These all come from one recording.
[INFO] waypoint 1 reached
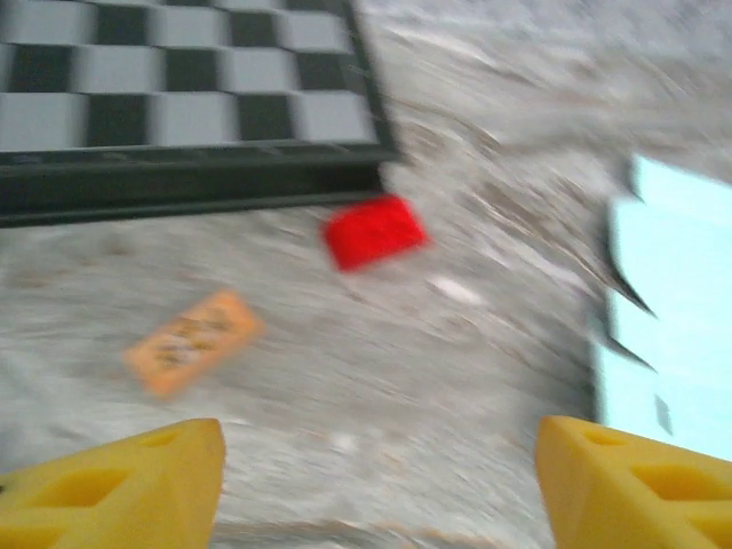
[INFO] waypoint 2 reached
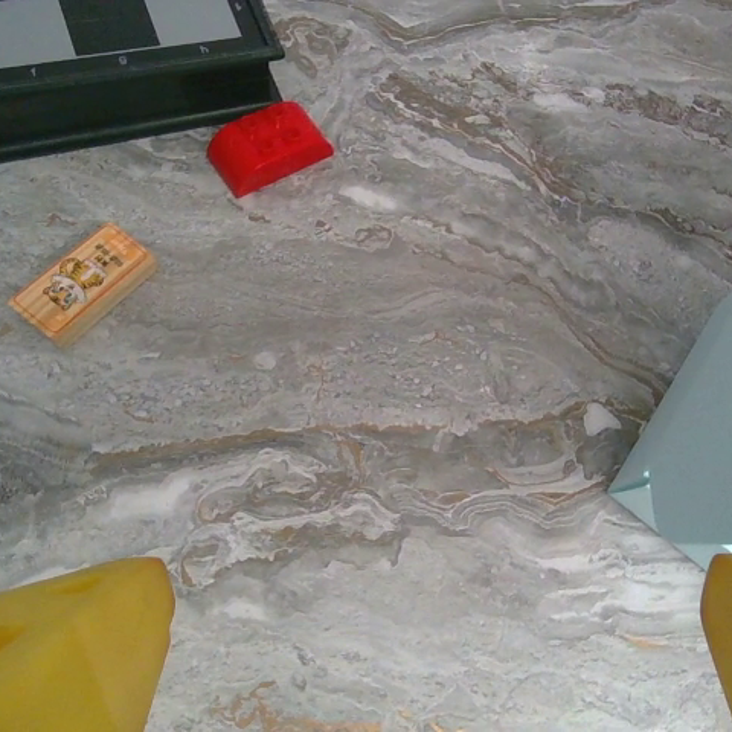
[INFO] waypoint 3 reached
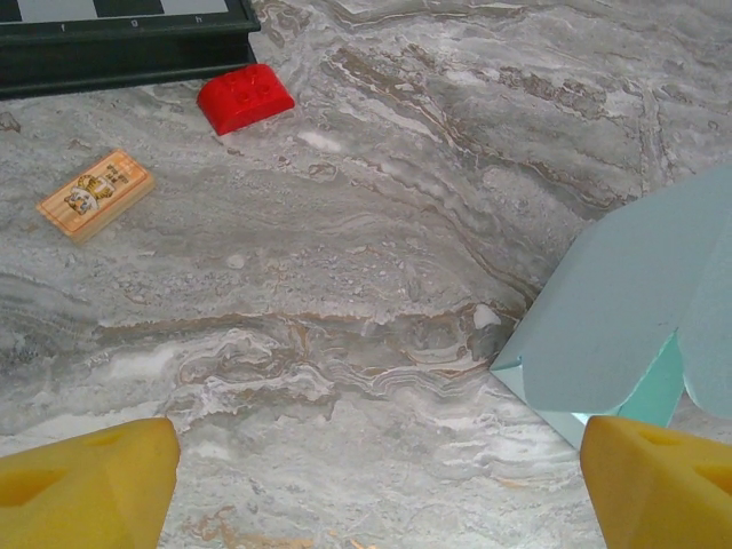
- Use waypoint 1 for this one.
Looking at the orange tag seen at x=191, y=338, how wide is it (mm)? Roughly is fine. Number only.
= 31
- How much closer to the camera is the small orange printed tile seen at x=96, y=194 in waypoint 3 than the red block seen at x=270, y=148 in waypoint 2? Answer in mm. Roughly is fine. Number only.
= 52
